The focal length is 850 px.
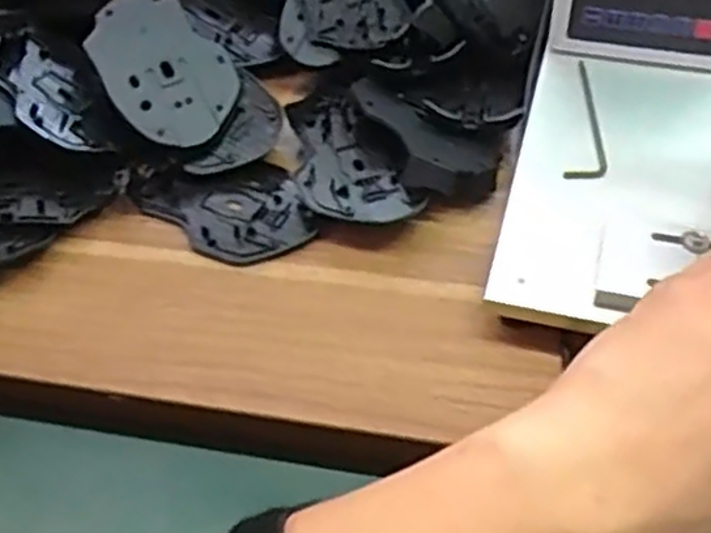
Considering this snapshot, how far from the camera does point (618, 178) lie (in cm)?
45.9

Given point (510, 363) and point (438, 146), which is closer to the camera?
point (510, 363)

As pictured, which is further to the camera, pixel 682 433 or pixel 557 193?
pixel 557 193

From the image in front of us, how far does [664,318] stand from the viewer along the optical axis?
288mm

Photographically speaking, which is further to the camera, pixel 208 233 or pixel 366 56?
pixel 366 56

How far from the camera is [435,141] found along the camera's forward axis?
476mm

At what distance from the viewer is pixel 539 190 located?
453 mm

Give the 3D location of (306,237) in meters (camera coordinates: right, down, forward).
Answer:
(-0.027, -0.016, 0.466)

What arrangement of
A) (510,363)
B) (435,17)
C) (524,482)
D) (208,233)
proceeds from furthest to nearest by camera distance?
(435,17) → (208,233) → (510,363) → (524,482)

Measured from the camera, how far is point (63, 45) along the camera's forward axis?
52.2 centimetres

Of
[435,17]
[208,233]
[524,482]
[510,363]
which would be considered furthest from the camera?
[435,17]

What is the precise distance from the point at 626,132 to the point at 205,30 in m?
0.27

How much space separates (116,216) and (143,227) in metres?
0.02

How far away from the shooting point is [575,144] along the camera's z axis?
1.558 feet

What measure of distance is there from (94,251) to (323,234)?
0.12 metres

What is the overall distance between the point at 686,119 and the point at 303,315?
246mm

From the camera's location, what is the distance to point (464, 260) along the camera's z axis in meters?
0.46

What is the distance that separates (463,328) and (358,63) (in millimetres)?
194

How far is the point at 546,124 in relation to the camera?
19.21 inches

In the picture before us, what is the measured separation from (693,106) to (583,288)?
15.7 cm

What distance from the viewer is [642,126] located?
1.590ft

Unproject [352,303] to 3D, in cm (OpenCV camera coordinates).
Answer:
(-0.2, 1.9, 43.9)

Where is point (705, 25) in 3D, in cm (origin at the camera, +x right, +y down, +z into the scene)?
(20.0, -13.8, 48.8)
